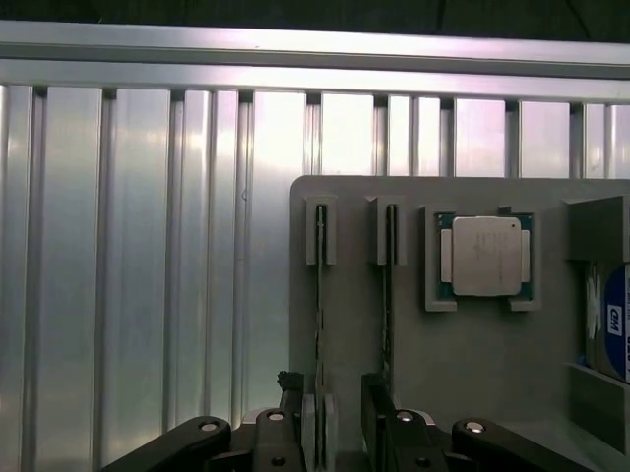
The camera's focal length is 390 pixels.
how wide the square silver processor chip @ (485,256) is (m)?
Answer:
Approx. 0.038m
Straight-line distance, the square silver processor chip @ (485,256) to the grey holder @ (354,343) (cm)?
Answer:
Approx. 8.6cm
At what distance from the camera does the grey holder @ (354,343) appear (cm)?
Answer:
Approx. 21.8cm
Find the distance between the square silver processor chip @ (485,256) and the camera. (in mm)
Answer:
Approx. 208mm
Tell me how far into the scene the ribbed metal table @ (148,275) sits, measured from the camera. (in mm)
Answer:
Approx. 223mm
